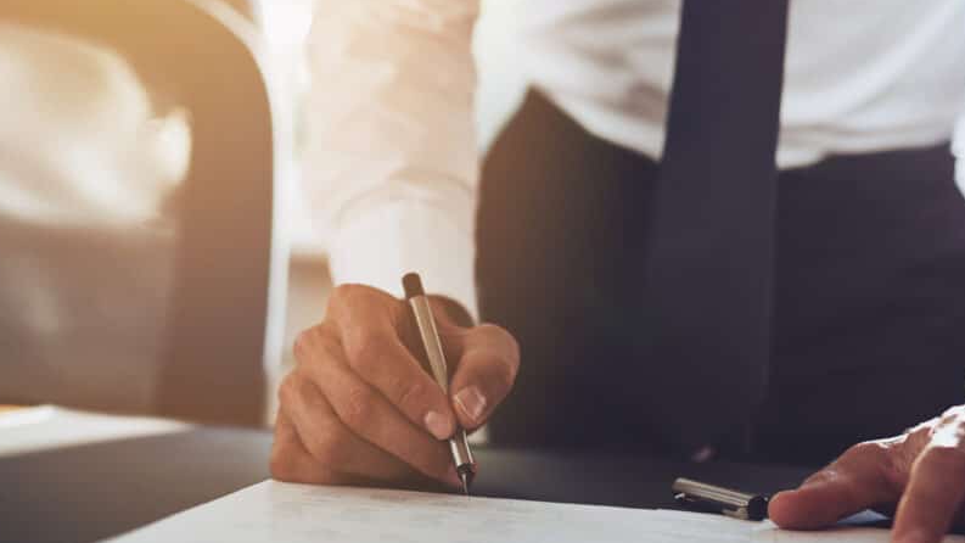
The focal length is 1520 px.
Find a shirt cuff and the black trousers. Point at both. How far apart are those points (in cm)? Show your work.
Shirt cuff: at (405, 251), depth ≈ 92.7 cm
Black trousers: at (831, 292), depth ≈ 106.1 cm
Offset across the image ≈ 29.2 cm
Depth offset = 106.1 - 92.7 = 13.4 cm
Straight-line distance = √(offset across the image² + depth offset²) = √(29.2² + 13.4²) = 32.1 cm
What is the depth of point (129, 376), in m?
1.078
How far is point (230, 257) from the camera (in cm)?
103.6
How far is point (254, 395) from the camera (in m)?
1.063
